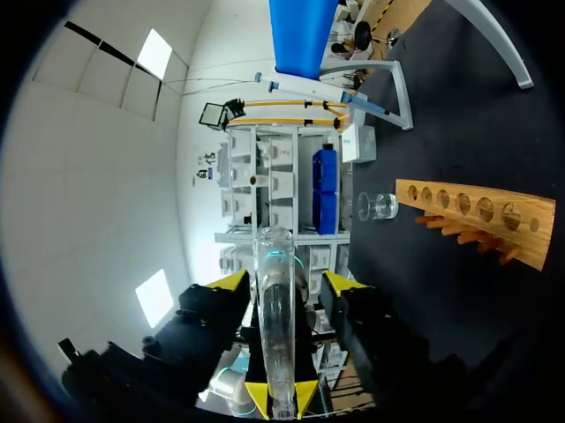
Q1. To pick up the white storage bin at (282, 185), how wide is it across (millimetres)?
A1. 219mm

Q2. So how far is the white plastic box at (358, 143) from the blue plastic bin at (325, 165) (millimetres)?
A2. 1301mm

